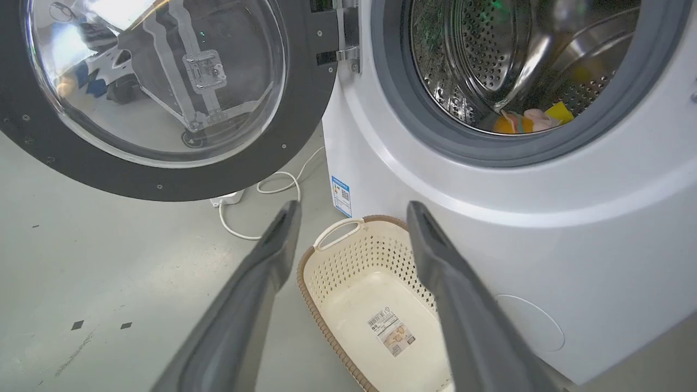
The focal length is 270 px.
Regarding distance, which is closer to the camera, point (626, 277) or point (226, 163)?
point (626, 277)

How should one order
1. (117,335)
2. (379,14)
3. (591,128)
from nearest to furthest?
(591,128), (379,14), (117,335)

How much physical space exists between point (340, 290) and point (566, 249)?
0.41m

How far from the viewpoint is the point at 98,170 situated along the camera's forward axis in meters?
0.37

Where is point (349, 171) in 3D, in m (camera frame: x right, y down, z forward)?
(0.007, -0.054, 0.613)

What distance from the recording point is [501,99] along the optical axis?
26.26 inches

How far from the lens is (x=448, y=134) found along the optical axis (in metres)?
0.41

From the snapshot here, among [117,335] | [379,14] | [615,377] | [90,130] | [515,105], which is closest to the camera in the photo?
[90,130]

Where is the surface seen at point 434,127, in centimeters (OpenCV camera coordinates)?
(13.9, -10.7, 42.1)

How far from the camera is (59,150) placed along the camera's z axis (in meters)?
0.33

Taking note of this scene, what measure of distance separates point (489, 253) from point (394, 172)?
0.21 m

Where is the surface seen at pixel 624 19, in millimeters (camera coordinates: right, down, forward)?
(493, -314, 435)

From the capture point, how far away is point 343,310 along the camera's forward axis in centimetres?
55.4

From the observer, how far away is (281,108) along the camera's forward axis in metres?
0.43

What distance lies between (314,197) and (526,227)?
0.61m

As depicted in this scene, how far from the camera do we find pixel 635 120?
232mm

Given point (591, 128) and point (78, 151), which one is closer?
point (591, 128)

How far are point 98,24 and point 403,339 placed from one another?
0.63 metres

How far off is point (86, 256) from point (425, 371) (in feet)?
3.04

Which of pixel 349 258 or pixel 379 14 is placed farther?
pixel 349 258

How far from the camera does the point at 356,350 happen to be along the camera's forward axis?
491mm

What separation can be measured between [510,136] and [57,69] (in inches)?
21.69

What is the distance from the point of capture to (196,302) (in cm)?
59.8
